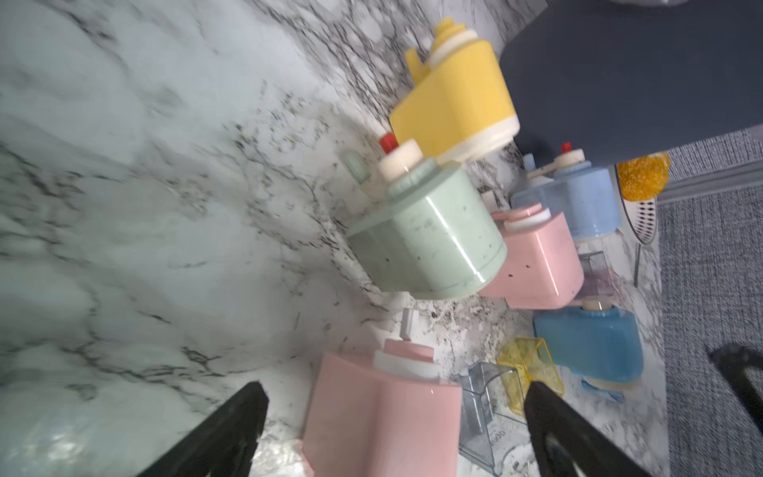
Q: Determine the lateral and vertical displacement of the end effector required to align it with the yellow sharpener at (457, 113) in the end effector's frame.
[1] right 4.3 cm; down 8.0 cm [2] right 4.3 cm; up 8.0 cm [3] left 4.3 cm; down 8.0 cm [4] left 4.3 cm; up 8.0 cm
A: [2] right 4.3 cm; up 8.0 cm
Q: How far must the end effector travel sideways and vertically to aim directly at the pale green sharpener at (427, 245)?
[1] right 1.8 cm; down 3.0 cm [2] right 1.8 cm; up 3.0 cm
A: [2] right 1.8 cm; up 3.0 cm
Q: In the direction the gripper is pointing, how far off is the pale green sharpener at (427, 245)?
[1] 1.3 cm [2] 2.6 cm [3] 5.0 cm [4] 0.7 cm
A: [3] 5.0 cm
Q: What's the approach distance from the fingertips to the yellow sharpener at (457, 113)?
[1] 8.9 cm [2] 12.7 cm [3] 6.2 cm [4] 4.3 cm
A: [2] 12.7 cm
